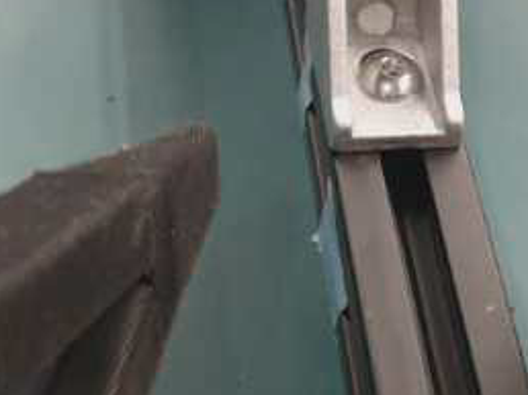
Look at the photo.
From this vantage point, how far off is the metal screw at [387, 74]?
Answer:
0.188 m
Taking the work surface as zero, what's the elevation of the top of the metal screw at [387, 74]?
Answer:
0.040 m
